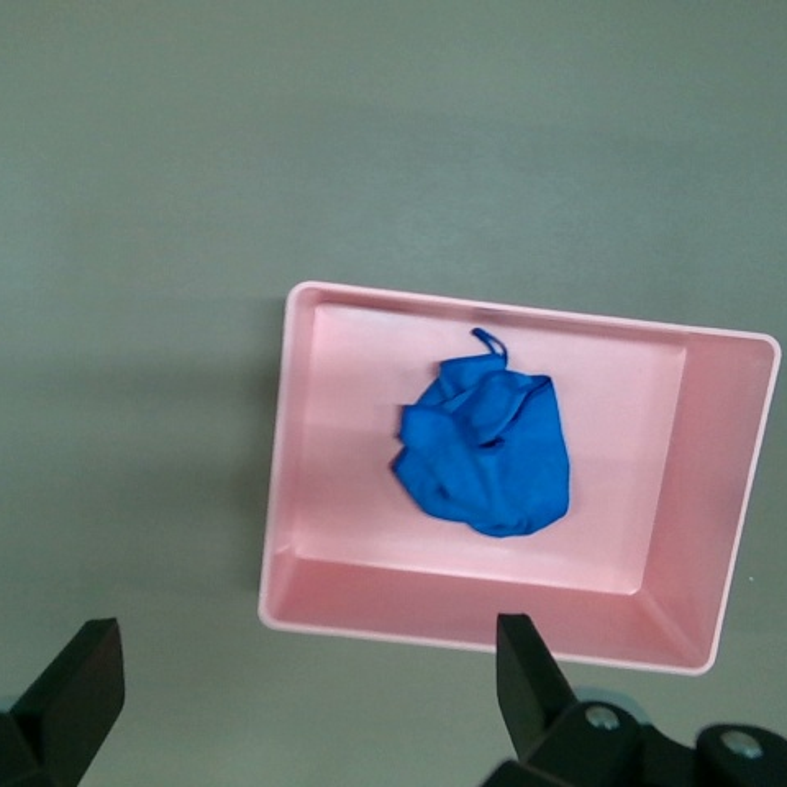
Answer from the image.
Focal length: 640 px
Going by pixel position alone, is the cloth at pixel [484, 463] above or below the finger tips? Above
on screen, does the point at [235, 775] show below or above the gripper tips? Below
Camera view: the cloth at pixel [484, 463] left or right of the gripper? Right
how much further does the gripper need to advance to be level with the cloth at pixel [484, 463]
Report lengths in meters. Roughly 0.306 meters
